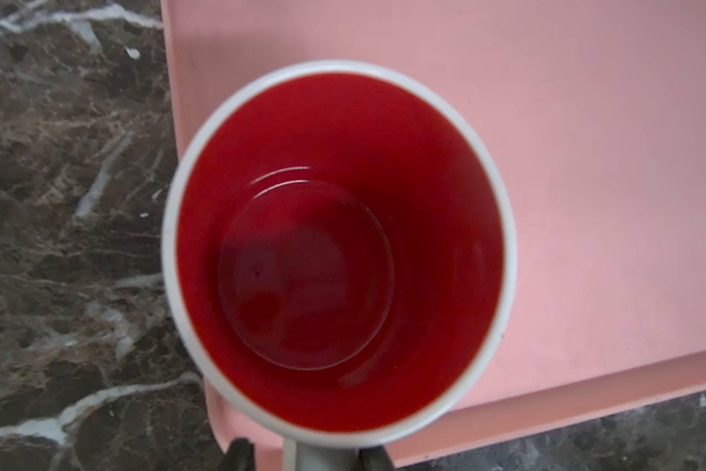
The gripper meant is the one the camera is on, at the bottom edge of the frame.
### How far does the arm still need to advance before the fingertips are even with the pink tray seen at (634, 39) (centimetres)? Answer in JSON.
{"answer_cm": 17}

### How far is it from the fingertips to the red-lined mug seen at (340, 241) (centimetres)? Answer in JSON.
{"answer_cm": 9}

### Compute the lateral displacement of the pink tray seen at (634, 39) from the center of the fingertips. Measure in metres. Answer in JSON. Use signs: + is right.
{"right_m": 0.19}

